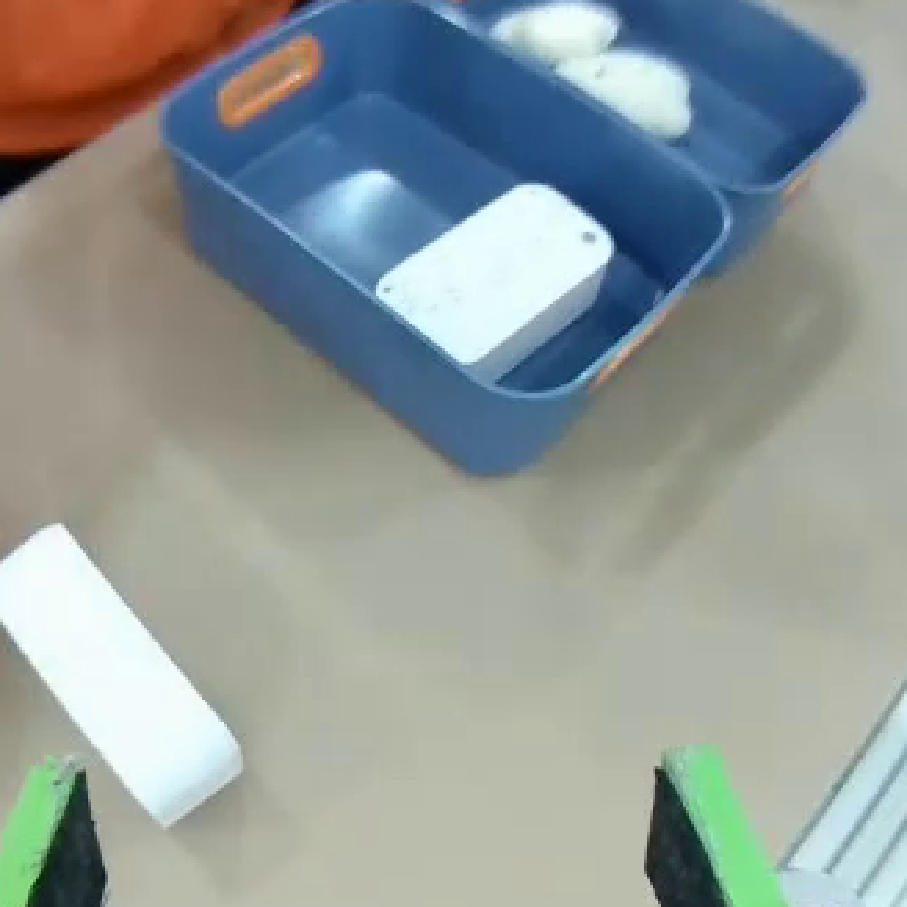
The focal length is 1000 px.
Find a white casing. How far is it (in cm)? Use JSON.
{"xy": [499, 286], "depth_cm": 51.3}
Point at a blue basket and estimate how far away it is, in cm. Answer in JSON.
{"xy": [352, 134], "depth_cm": 62.4}
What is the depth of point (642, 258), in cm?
58.6
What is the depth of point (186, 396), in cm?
54.2
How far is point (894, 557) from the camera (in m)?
0.53
